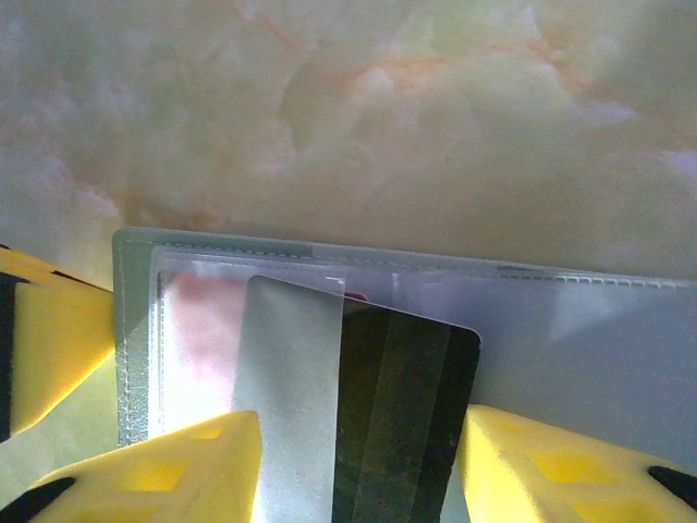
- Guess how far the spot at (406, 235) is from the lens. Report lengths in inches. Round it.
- About 4 in.
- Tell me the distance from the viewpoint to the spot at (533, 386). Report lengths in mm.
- About 91 mm.
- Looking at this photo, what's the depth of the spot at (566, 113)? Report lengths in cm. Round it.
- About 8 cm.
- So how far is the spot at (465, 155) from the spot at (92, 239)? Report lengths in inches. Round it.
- About 5 in.
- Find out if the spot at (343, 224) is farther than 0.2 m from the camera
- No.
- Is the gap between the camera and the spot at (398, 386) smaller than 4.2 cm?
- No.
